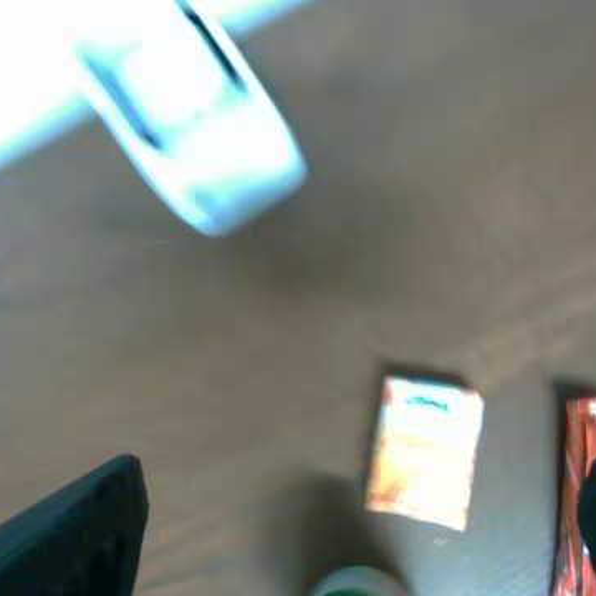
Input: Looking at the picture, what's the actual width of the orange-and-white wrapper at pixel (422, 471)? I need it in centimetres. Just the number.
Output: 5.3
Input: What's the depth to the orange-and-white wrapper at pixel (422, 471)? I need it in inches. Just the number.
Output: 11.3
